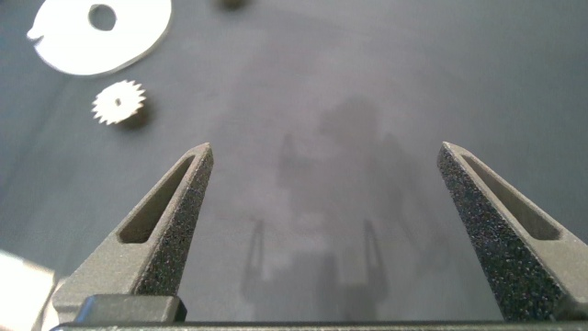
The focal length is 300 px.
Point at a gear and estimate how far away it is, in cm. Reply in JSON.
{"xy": [120, 101], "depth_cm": 29.5}
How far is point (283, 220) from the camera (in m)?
0.280
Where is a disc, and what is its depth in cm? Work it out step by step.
Position in the image: (138, 41)
Edges: (27, 37), (161, 37)
Size in pixels = 161 − 27 = 134 px
Physical size ≈ 15.4 cm
Depth = focal length × physical size / size in pixels = 300 × 15.4 / 134 = 34.5 cm
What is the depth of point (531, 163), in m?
0.288
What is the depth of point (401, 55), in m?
0.320
